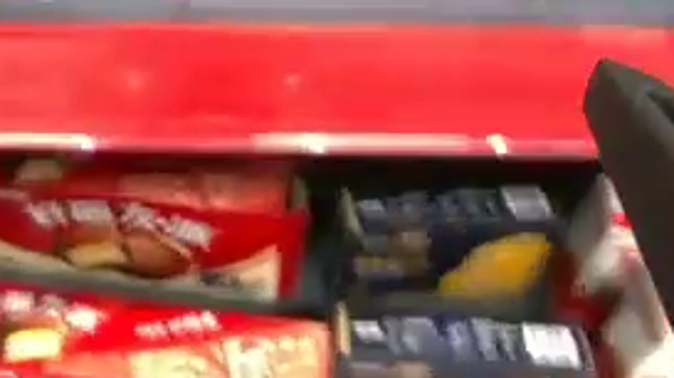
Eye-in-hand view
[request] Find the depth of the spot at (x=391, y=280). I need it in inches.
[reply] About 25 inches.
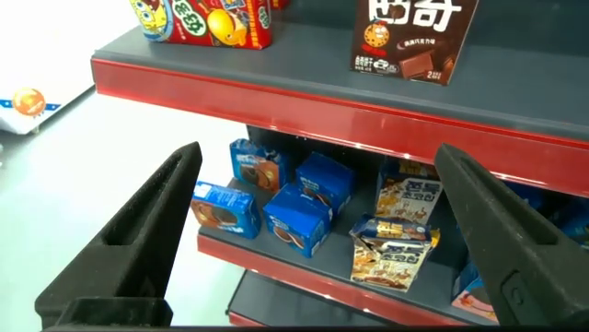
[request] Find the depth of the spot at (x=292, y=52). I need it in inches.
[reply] About 12 inches.
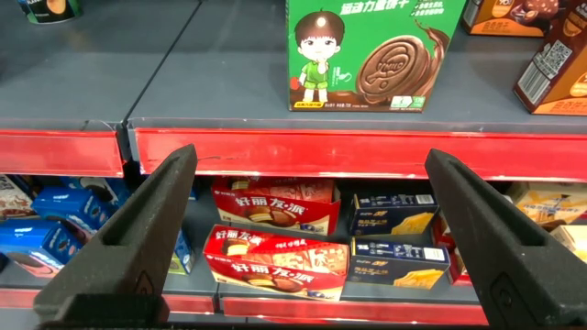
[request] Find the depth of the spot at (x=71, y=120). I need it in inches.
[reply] About 10 inches.
